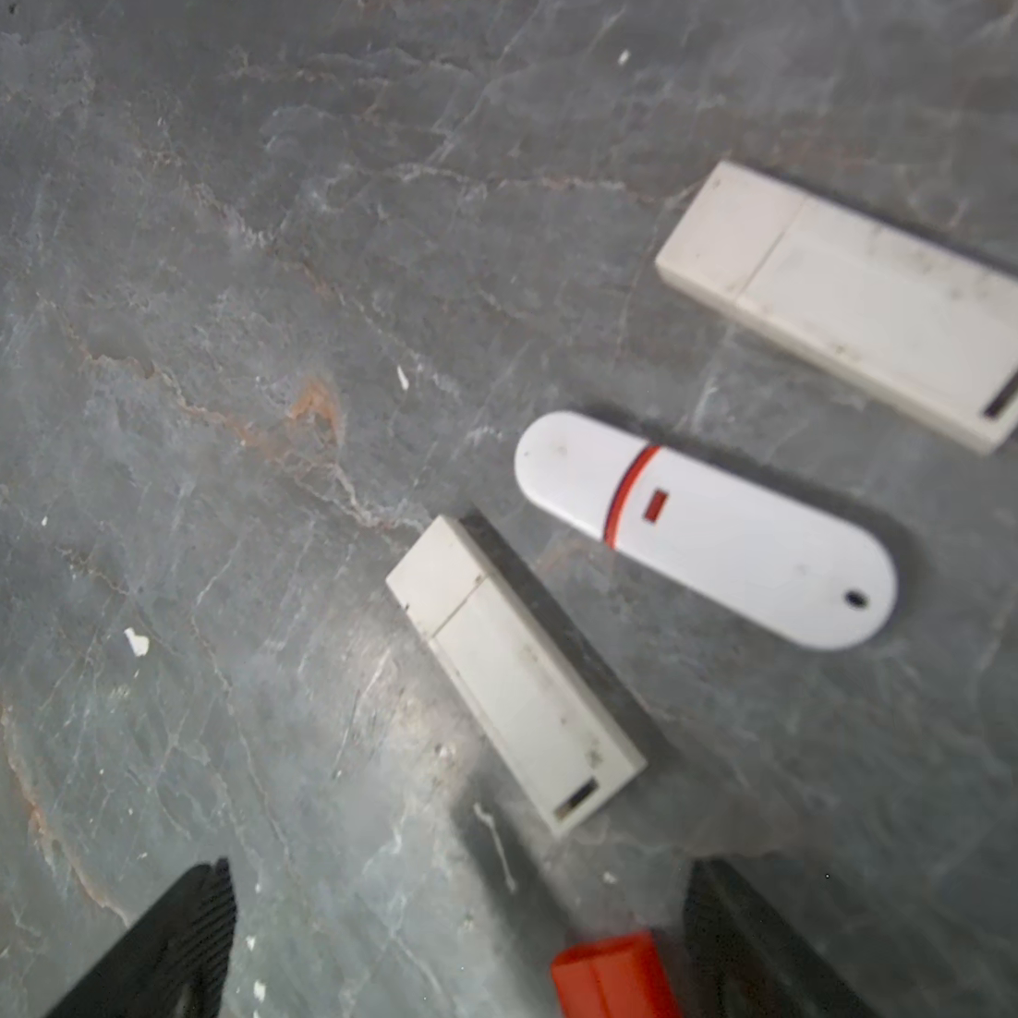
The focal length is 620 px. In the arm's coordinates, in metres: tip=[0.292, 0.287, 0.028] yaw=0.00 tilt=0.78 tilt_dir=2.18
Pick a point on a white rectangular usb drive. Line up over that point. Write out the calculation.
White rectangular usb drive: pixel (567, 752)
Where the gripper would land: (519, 854)
Offset right in the picture ≈ 0.013 m
Offset up in the picture ≈ 0.019 m
Picture right, in the arm's axes = (cos(yaw), sin(yaw)) = (cos(0.00), sin(0.00)) = (1.000, 0.000)
Picture up, in the arm's axes = (-sin(yaw), cos(yaw)) = (0.000, 1.000)
Move = offset right × picture right + offset up × picture up = 0.013 × (1.000, 0.000) + 0.019 × (0.000, 1.000) = (0.013, 0.019) m
Goal = tip + move = (0.292, 0.287) + (0.013, 0.019) = (0.305, 0.306) m
Distance to move = √(0.013² + 0.019²) = 0.023 m
Lined up already (within 0.02 m)? 0.023 ≥ 0.02, so no
